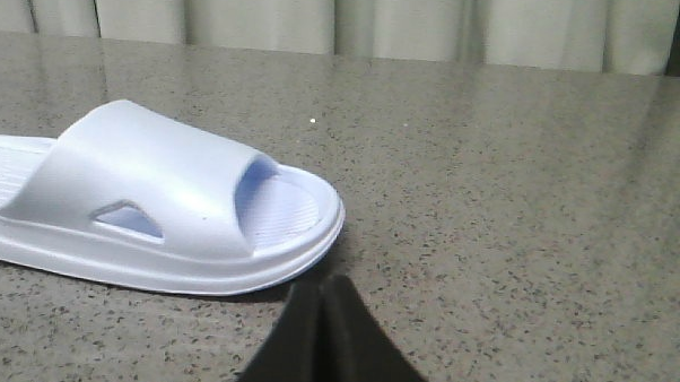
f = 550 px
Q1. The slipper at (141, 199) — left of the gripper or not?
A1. yes

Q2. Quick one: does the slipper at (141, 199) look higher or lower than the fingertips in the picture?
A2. The slipper at (141, 199) is higher in the picture.

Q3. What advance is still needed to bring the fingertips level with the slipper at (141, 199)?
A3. It's 4.5 inches.

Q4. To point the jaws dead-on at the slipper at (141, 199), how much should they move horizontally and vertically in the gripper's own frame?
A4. You'd move 2.9 inches to the left and 0.9 inches down.

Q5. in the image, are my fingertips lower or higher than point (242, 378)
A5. The fingertips are higher in the image.

